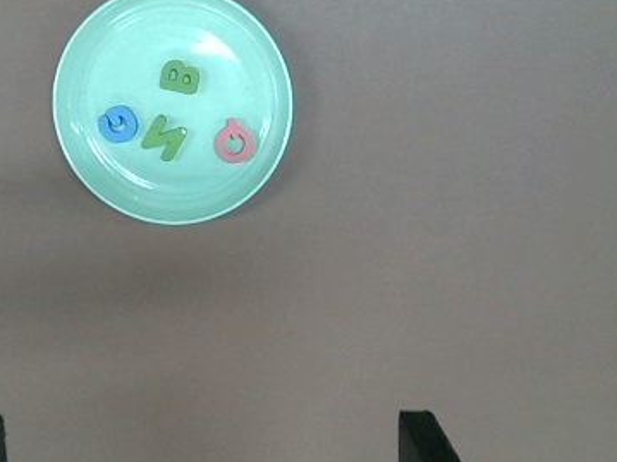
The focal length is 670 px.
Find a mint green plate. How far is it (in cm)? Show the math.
Location: (171, 102)
Edge pixels: (54, 104), (291, 104)
Size in the image = 291 - 54 = 237 px
Actual size ≈ 19.6 cm
Depth = focal length * actual size / size in the image = 670 * 19.6 / 237 = 55.4 cm
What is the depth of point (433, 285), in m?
0.596
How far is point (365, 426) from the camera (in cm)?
62.3
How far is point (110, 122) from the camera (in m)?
0.568
